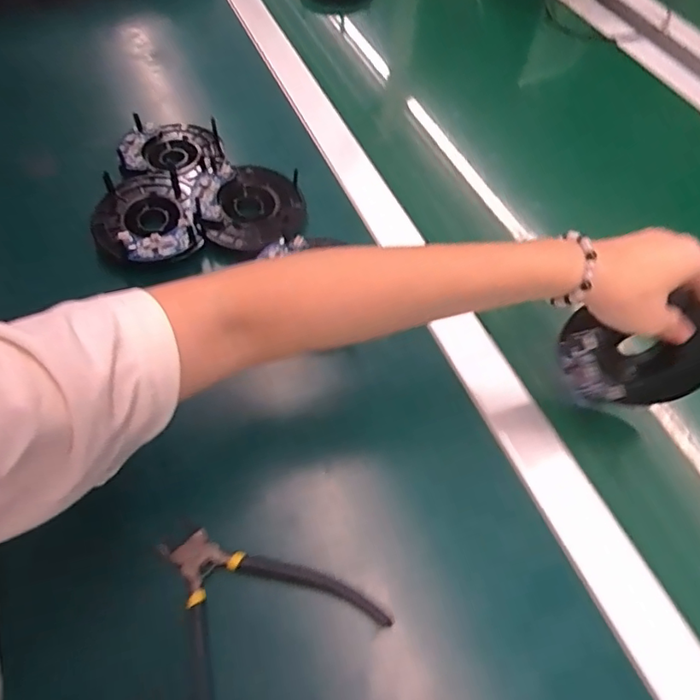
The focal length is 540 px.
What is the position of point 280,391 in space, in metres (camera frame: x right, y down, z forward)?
(-0.057, 0.034, 0.444)

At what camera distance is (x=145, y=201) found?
1.631 ft

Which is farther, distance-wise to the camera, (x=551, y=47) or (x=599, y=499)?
(x=551, y=47)

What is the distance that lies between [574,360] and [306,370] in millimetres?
206

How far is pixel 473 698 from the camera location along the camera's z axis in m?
0.309

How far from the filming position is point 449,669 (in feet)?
1.047

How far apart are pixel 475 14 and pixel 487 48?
66 mm

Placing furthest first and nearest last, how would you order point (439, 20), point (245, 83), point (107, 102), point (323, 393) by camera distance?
point (439, 20)
point (245, 83)
point (107, 102)
point (323, 393)

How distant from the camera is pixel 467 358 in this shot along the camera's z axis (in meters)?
0.432

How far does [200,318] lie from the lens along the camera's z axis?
0.290 meters

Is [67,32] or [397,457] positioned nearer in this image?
[397,457]

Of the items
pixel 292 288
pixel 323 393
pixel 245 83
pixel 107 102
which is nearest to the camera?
pixel 292 288

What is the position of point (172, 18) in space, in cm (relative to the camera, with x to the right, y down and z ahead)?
(-24.0, -44.7, 72.8)

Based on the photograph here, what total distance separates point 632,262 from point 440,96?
106.1 cm

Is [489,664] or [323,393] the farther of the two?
[323,393]

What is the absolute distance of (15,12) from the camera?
0.688 m

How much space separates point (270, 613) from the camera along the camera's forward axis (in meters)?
0.337

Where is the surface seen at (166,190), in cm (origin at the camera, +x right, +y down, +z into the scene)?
(-17.2, -15.0, 50.8)

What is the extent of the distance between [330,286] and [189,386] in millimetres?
98

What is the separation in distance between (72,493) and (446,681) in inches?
9.24

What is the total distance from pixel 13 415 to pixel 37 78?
2.074 feet

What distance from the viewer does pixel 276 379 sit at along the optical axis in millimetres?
445

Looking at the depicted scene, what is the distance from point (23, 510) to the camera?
10.42 inches
